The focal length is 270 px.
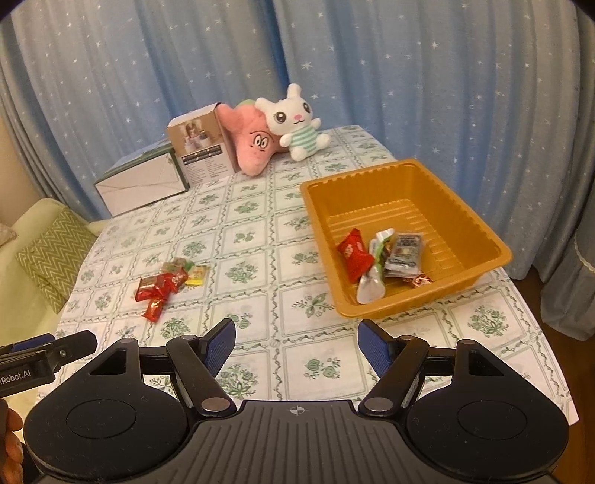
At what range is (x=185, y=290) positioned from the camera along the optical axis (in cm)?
42.4

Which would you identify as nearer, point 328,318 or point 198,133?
point 328,318

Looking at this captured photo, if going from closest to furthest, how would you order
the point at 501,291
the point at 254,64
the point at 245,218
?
the point at 501,291 < the point at 245,218 < the point at 254,64

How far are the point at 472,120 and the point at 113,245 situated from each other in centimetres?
116.2

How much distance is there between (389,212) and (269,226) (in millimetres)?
211

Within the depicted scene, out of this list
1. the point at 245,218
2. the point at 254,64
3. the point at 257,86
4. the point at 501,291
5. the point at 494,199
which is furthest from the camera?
the point at 494,199

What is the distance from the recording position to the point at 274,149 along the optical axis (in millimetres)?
686

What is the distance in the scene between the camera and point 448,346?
0.874ft

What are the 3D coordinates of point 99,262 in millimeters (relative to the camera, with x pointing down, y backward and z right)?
(11, -552, -474)

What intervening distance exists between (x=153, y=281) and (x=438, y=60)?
951 mm

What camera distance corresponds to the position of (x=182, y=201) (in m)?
0.655

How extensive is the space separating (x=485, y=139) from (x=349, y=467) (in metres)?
1.112

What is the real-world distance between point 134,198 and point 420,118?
3.043 feet

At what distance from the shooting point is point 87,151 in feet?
3.358

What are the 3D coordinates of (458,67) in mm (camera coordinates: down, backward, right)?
(-591, -607, 506)

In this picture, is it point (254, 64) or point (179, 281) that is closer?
point (179, 281)

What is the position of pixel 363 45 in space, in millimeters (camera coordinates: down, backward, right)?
(-649, -656, 207)

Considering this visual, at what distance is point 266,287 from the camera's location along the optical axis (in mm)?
394

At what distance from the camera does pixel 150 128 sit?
90.0 cm

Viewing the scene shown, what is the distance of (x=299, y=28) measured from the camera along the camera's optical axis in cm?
59.3

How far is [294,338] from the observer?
324 millimetres

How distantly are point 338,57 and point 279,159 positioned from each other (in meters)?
0.373

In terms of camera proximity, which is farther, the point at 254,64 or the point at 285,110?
the point at 254,64
